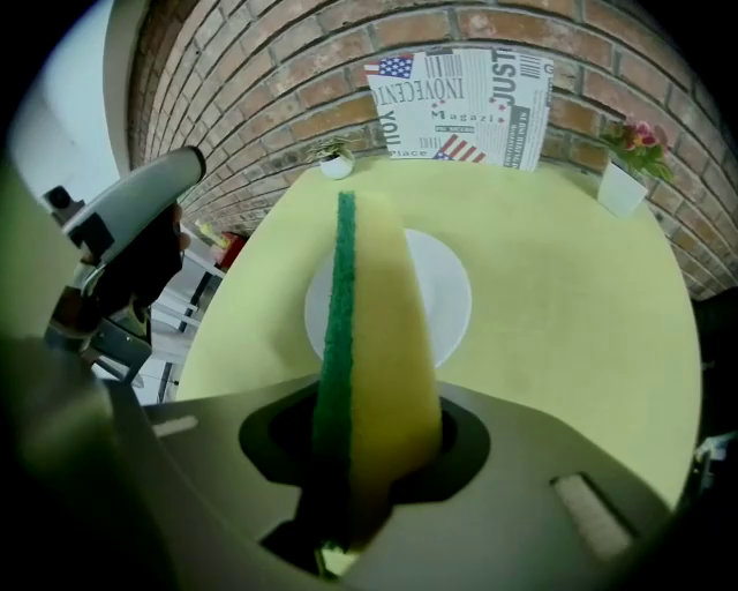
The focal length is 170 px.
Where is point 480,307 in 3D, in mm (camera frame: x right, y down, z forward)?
(94, 16, 133)

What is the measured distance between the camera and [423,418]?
0.213ft

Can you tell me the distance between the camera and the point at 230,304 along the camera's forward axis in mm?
231

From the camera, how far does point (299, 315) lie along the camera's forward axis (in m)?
0.183

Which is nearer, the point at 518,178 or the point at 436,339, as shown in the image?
the point at 436,339

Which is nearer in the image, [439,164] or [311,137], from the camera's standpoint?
[439,164]

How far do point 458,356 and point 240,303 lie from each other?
0.281 meters

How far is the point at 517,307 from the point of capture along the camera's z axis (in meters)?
0.122

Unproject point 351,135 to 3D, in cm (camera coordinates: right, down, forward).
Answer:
(-3.8, -31.9, 29.3)

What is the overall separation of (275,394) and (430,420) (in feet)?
0.235

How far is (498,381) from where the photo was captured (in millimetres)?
103

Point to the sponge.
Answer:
[375,311]

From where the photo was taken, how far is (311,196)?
0.986 ft

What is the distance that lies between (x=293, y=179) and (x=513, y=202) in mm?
542

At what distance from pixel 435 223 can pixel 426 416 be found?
0.612ft

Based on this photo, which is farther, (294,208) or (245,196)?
(245,196)

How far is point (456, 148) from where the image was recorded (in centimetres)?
21.8

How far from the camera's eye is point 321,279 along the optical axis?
0.185m
